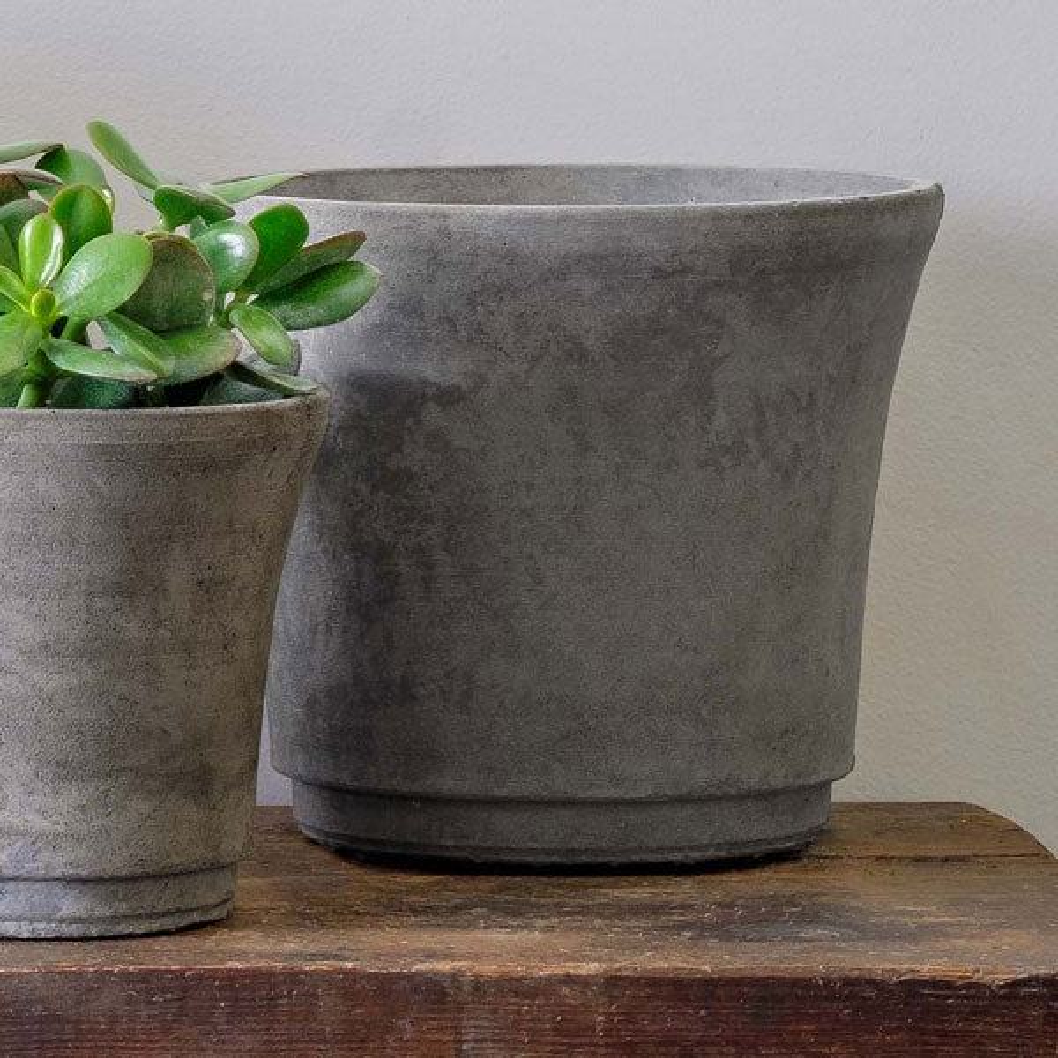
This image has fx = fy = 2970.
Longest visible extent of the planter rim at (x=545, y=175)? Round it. roughly 28 centimetres
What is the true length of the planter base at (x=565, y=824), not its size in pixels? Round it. roughly 20 centimetres
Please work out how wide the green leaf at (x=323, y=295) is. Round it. roughly 2 centimetres
